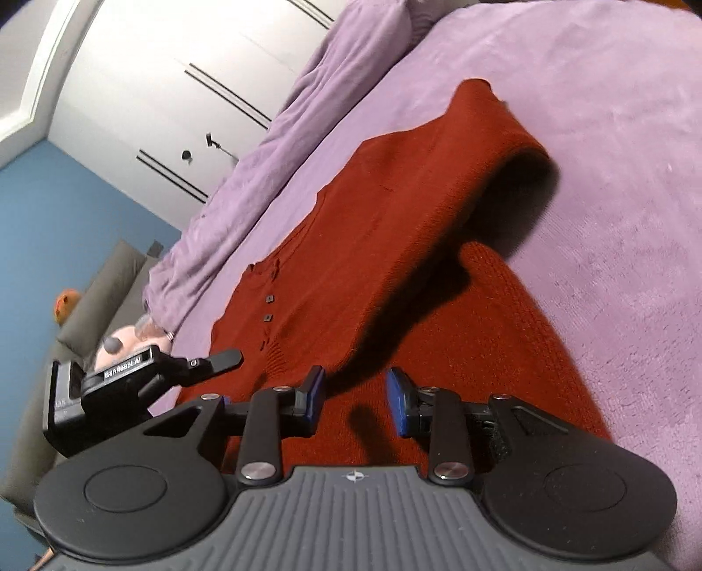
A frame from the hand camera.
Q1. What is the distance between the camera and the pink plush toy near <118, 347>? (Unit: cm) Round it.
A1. Looks like 101 cm.

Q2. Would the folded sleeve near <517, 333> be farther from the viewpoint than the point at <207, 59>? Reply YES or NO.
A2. NO

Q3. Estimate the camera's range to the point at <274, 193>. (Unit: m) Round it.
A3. Somewhere near 0.76 m.

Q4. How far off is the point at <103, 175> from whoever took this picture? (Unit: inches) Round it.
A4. About 79 in from the camera.

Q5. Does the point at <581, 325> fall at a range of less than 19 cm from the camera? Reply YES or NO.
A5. YES

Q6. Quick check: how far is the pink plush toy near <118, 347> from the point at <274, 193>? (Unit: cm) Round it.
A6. I get 89 cm.

